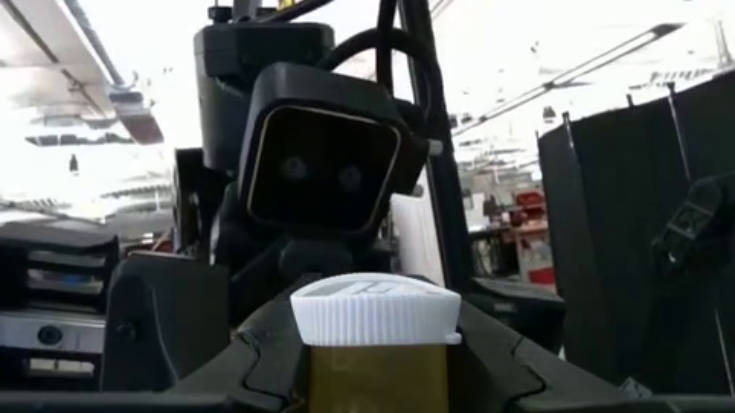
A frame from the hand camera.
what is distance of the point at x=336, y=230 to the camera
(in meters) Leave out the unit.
0.161

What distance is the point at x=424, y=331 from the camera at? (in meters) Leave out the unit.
0.073

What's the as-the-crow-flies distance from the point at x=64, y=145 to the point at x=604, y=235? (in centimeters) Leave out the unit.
497.6

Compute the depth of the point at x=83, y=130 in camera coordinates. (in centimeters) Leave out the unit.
483.5

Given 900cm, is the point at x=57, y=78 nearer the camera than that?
yes

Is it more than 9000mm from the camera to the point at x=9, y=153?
no

